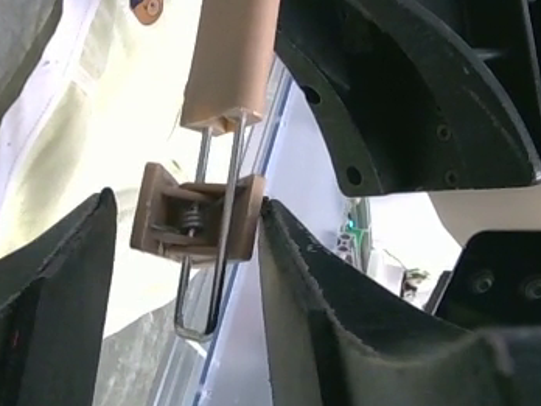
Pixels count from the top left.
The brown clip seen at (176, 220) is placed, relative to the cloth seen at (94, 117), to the right in this shot.
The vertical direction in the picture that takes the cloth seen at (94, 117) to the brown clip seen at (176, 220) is down.
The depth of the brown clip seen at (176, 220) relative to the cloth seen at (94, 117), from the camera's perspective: closer.
